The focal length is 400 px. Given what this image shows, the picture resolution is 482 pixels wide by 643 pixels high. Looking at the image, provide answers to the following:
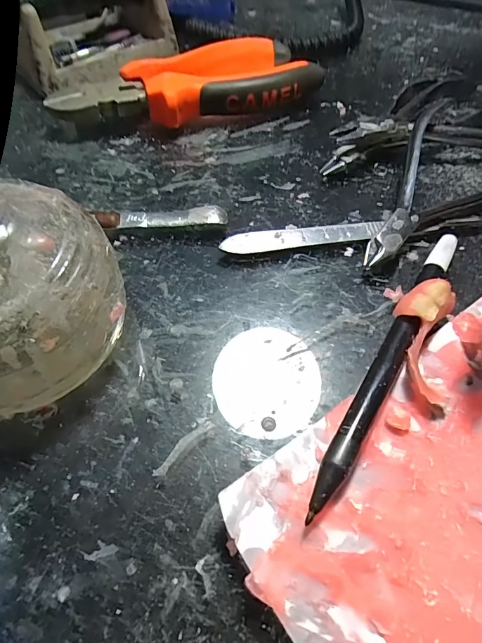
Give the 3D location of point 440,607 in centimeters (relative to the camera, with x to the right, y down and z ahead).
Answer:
(5.4, 7.7, 10.9)

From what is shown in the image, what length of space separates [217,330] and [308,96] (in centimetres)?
17.6

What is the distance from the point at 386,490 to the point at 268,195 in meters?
0.15

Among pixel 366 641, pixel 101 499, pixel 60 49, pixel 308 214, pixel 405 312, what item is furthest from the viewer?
pixel 60 49

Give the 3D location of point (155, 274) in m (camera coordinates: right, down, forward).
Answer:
(-0.037, -0.021, 0.177)

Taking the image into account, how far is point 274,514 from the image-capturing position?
4.67 inches

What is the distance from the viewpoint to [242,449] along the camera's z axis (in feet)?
0.44

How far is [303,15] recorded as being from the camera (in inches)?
13.83

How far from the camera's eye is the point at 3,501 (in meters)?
0.12

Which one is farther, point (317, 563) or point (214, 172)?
point (214, 172)

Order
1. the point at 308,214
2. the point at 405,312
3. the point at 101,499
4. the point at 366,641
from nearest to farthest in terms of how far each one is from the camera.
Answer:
the point at 366,641
the point at 101,499
the point at 405,312
the point at 308,214

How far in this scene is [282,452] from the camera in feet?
0.43

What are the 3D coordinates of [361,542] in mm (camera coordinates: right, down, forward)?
(35, 64, 118)

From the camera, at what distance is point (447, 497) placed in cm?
12.4

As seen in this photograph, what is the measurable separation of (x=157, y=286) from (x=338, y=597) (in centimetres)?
12.6

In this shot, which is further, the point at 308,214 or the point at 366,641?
the point at 308,214

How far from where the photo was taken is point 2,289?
110 mm

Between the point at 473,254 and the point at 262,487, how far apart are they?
145mm

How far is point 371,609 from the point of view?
0.11 m

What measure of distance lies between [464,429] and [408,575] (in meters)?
0.05

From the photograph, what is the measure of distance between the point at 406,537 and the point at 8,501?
0.393ft

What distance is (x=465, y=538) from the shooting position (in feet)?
0.39

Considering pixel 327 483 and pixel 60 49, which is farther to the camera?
pixel 60 49
